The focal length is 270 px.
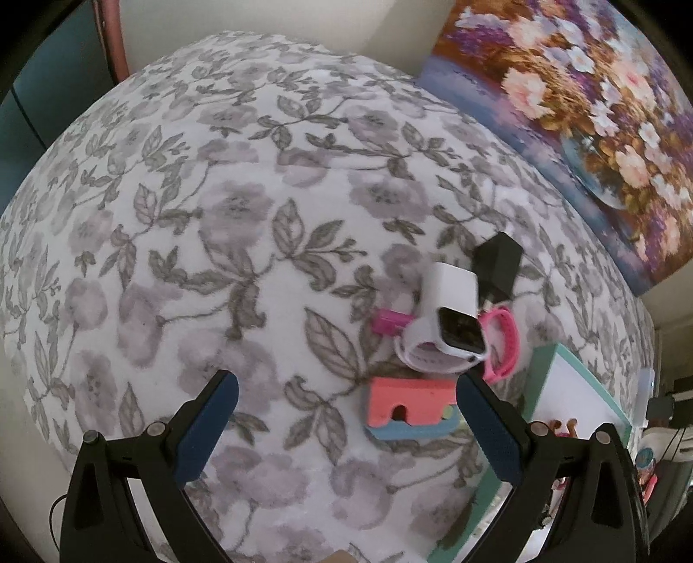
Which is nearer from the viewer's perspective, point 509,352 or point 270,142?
point 509,352

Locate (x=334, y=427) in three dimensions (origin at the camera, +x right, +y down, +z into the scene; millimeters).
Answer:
(-8, 89, 166)

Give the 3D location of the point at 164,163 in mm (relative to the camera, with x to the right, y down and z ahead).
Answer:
(-186, -137, 201)

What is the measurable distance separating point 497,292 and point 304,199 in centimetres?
17.4

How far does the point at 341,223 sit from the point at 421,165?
0.399ft

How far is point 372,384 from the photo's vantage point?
161mm

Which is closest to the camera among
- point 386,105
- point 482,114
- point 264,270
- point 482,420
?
point 482,420

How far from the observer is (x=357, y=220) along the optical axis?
0.215 m

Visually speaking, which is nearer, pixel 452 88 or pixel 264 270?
pixel 264 270

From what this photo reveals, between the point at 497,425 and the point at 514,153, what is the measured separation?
1.348 feet

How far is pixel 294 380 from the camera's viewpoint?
172 mm

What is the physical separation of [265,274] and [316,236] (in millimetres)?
50

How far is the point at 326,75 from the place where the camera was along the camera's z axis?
28.3cm

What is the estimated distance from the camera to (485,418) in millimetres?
80

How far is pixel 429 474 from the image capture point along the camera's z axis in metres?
0.165

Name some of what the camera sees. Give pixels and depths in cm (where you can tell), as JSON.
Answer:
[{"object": "pink band", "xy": [502, 341]}, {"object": "white smartwatch", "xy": [450, 340], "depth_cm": 14.7}, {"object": "white charger box", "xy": [453, 285], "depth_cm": 18.3}, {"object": "black adapter", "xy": [497, 259], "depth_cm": 18.4}]

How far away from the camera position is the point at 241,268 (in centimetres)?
18.6

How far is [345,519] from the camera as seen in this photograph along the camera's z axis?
0.477ft
